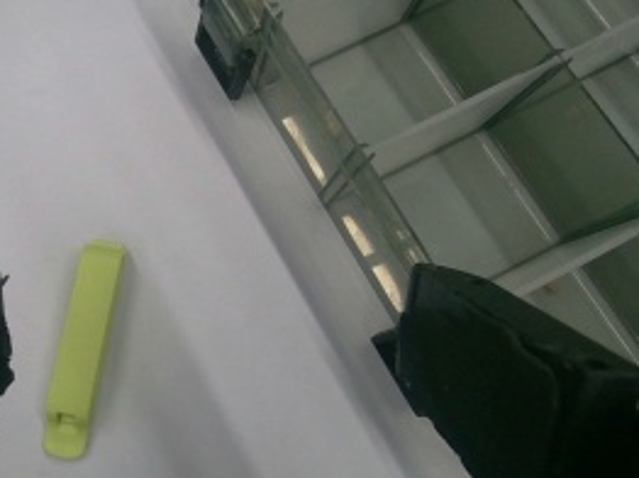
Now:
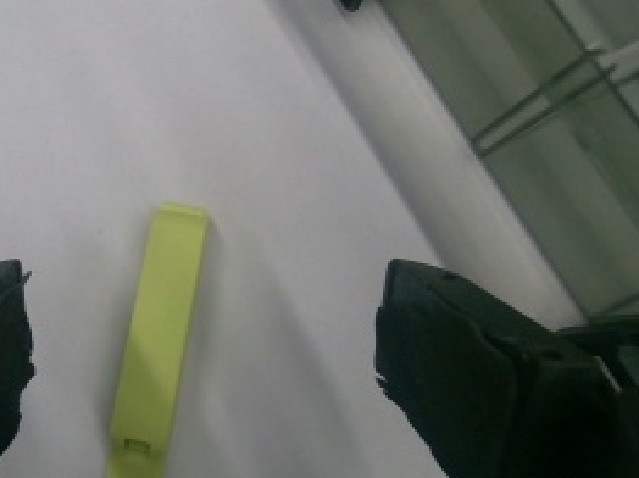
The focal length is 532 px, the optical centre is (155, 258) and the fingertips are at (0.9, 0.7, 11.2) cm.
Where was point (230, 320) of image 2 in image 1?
[140, 329]
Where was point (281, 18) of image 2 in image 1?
[185, 102]
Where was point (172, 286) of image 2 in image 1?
[94, 301]
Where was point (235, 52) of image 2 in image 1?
[150, 127]
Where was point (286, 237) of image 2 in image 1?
[184, 267]
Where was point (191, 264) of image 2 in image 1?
[110, 286]
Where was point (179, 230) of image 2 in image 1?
[102, 259]
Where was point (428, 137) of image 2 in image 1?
[289, 193]
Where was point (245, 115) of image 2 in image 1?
[156, 174]
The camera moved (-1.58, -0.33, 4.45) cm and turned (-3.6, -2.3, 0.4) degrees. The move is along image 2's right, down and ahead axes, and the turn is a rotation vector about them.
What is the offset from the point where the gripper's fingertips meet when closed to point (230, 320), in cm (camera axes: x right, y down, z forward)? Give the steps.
Same point in image 1: (140, 329)
Lens distortion: small
Corrected for the turn = (140, 329) rotated by (3.6, 2.3, -0.4) degrees = (162, 295)
Parallax in x = 162 - 230 = -68 px
Pixels from centre = 162 - 155 = 7 px
Depth = (focal length * move right - pixels from centre * move ahead) / parallax = (532 * (-1.58) - 7 * 4.45) / (-68) = (-840.56 - 31.15) / (-68) = -871.71 / (-68) = 12.8 cm
Right of the camera = (x - centre x) * depth / focal length = (230 - 155) * 12.8 / 532 = 1.8 cm
Down from the camera = (y - centre y) * depth / focal length = (320 - 258) * 12.8 / 532 = 1.5 cm
From the fingertips = (right, down, depth) - fingertips = (1.8, 1.5, 12.8) - (0.9, 0.7, 11.2) = (0.9, 0.8, 1.6) cm
Between the fingers? maybe
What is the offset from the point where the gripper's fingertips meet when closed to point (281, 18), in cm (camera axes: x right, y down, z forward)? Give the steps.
Same point in image 1: (185, 102)
Lens distortion: small
Corrected for the turn = (185, 102) rotated by (3.6, 2.3, -0.4) degrees = (206, 64)
Parallax in x = 206 - 281 = -75 px
Pixels from centre = 206 - 155 = 51 px
Depth = (focal length * move right - pixels from centre * move ahead) / parallax = (532 * (-1.58) - 51 * 4.45) / (-75) = (-840.56 - 226.95) / (-75) = -1067.51 / (-75) = 14.2 cm
Right of the camera = (x - centre x) * depth / focal length = (281 - 155) * 14.2 / 532 = 3.4 cm
Down from the camera = (y - centre y) * depth / focal length = (18 - 258) * 14.2 / 532 = -6.4 cm
From the fingertips = (right, down, depth) - fingertips = (3.4, -6.4, 14.2) - (0.9, 0.7, 11.2) = (2.5, -7.1, 3.0) cm
Between the fingers? no
